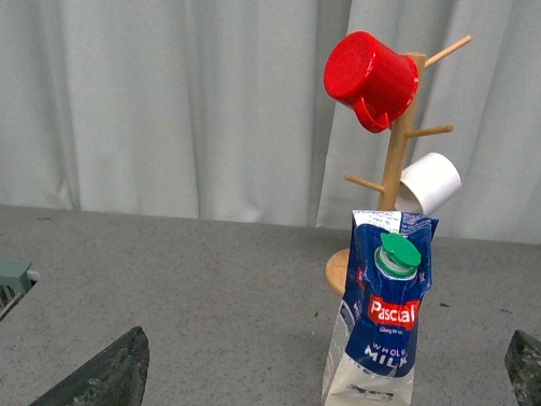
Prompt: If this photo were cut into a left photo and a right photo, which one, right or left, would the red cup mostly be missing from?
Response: left

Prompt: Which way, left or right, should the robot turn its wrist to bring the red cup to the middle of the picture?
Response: right

